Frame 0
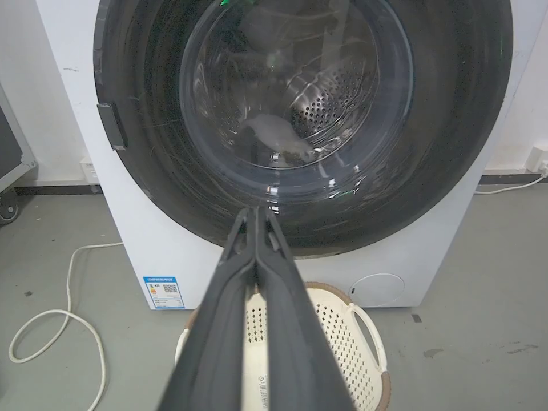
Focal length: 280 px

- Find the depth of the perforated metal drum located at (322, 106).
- 0.420 meters.
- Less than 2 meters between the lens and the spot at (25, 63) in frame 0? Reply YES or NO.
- YES
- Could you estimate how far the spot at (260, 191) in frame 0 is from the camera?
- I'd say 0.462 meters.
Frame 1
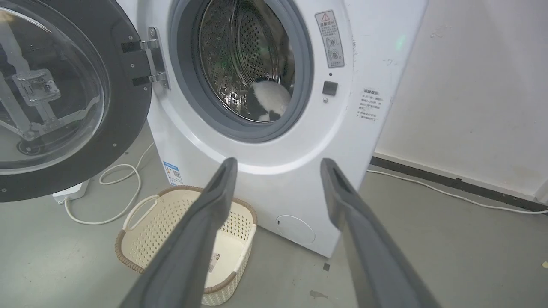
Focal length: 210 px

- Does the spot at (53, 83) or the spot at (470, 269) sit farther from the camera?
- That would be the spot at (470, 269).
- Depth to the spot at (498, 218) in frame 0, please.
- Close to 0.925 meters.
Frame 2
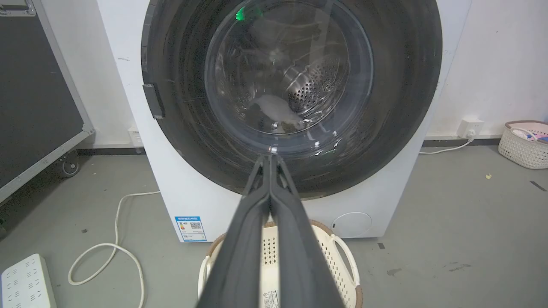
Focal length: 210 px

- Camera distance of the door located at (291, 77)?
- 0.422 meters, roughly.
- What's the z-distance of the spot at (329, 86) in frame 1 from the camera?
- Maybe 0.350 meters.
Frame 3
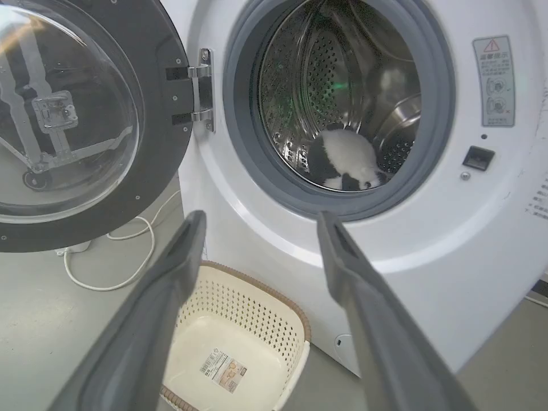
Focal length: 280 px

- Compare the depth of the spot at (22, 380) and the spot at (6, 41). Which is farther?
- I think the spot at (22, 380).
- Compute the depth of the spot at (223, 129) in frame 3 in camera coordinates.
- It's 0.510 meters away.
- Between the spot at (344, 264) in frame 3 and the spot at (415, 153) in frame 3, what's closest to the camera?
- That's the spot at (344, 264) in frame 3.
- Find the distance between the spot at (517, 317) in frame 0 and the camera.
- 0.641 meters from the camera.
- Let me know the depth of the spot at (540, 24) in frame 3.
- The camera is 0.216 meters from the spot at (540, 24) in frame 3.
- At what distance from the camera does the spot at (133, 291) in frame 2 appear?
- Its depth is about 0.528 meters.
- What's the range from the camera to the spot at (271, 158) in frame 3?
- It's about 0.543 meters away.
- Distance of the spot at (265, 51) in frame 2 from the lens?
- The spot at (265, 51) in frame 2 sits about 0.389 meters away.
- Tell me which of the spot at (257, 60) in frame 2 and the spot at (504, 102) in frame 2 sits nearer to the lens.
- The spot at (257, 60) in frame 2 is the nearer one.
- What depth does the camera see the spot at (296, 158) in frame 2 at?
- 0.454 meters, roughly.
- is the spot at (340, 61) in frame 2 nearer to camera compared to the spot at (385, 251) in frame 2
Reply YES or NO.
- YES
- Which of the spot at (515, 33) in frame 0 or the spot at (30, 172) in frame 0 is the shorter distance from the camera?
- The spot at (515, 33) in frame 0, it seems.
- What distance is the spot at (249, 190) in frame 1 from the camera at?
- I'd say 0.566 meters.
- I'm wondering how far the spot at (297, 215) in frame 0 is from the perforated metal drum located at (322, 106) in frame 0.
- I get 0.172 meters.
